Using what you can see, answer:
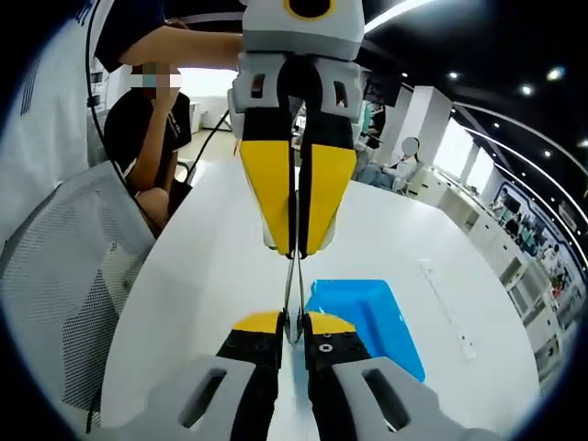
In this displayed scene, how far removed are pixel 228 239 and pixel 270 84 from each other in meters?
0.283

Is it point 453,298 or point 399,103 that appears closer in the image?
point 453,298

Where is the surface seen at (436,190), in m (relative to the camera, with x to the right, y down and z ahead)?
(2.313, -0.565, 2.543)

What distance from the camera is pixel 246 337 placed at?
0.074 metres

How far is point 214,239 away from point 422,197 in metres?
3.629

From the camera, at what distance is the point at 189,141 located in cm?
79.2

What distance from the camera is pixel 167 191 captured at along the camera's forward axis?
0.741 meters

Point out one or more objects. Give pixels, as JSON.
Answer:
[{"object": "mesh chair", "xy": [74, 277]}]

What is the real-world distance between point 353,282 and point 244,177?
0.424 meters

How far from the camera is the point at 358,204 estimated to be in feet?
1.938

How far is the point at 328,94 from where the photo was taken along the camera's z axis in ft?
0.290

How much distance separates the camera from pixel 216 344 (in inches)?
7.13

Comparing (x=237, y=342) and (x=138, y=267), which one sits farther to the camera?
(x=138, y=267)

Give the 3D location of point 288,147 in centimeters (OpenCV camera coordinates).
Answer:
(-0.3, -3.2, 7.6)

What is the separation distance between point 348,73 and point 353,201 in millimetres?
525

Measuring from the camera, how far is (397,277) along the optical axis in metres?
0.356

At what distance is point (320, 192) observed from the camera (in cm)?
7.6

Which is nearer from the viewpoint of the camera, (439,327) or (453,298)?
(439,327)
